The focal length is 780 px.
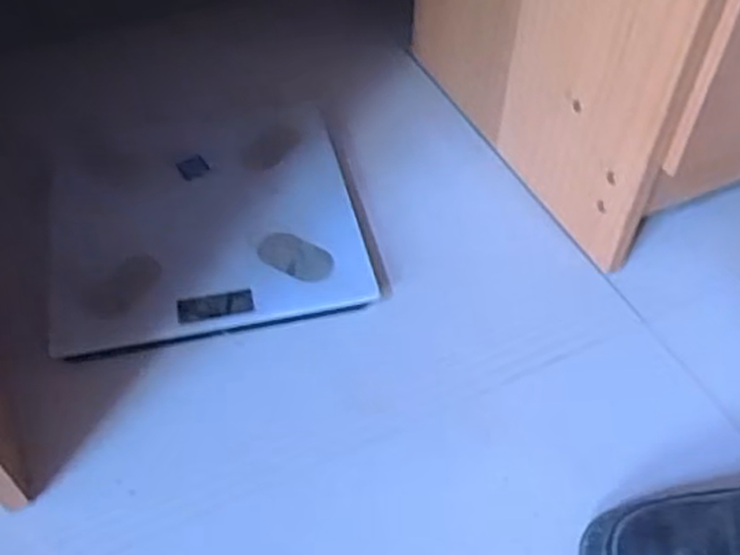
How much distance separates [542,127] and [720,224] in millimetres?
191

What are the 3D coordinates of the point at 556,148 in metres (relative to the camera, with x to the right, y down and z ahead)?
(0.160, -0.111, 0.670)

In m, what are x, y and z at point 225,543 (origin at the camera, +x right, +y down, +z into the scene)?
(-0.098, 0.180, 0.527)

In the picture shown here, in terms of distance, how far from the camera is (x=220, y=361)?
0.596 meters

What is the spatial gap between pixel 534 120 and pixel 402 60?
0.761ft

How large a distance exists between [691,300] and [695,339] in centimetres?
4.3

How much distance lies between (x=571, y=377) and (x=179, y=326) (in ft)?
1.008

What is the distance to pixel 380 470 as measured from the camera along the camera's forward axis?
22.26 inches

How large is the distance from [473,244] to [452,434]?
0.591 ft

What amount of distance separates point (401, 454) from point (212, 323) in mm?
178

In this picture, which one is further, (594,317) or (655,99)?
(594,317)

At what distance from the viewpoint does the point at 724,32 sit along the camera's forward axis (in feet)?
1.580

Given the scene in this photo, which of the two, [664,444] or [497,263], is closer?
[664,444]

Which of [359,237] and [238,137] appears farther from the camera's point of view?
[238,137]

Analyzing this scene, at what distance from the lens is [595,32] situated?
0.570 meters

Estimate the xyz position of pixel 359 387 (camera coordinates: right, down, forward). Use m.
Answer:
(-0.008, 0.084, 0.593)

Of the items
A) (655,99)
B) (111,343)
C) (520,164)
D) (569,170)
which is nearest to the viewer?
(655,99)

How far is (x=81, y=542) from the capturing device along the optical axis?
513 mm

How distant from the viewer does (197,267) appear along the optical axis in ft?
2.104

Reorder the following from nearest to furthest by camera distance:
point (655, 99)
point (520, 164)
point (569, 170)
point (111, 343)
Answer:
point (655, 99), point (111, 343), point (569, 170), point (520, 164)

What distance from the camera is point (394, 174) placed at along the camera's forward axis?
74.3cm

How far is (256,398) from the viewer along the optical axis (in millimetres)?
581

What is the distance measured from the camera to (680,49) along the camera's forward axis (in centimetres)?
50.6
